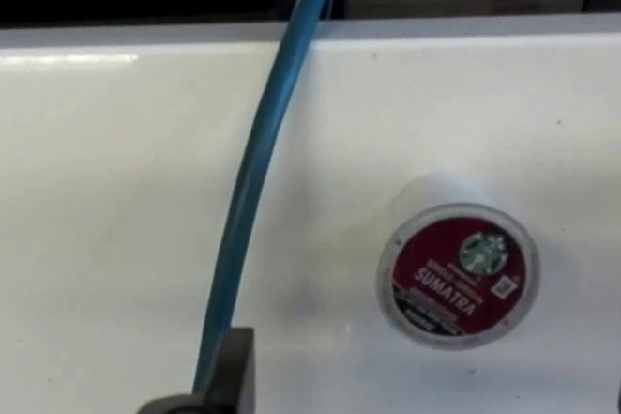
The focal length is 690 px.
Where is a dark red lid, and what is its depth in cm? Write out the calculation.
Location: (458, 277)
Edges: (379, 276), (536, 276)
Size in the image = 536 - 379 = 157 px
Actual size ≈ 4.6 cm
Distance from the camera = focal length × actual size / size in the image = 690 × 4.6 / 157 = 20.2 cm
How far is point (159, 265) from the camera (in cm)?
25.6
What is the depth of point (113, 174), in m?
0.241
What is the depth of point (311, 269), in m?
0.253
